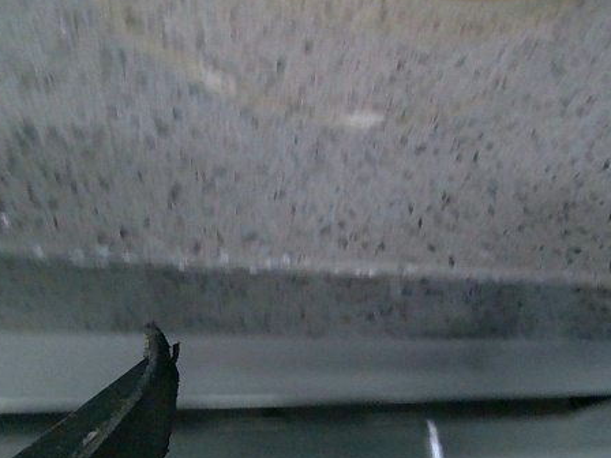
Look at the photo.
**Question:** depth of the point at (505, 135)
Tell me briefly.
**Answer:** Roughly 14.7cm.

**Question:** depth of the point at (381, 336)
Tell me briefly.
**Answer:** Roughly 12.2cm.

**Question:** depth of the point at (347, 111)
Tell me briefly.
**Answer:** Roughly 14.1cm.

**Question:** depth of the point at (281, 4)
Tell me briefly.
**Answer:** Roughly 15.9cm.

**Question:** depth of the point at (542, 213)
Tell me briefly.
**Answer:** Roughly 13.4cm.

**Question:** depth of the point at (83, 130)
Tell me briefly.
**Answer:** Roughly 12.2cm.

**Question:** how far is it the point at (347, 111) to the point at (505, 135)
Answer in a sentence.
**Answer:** That's roughly 4.5cm.

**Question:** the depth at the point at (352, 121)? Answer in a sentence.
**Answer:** The point at (352, 121) sits about 13.9cm away.

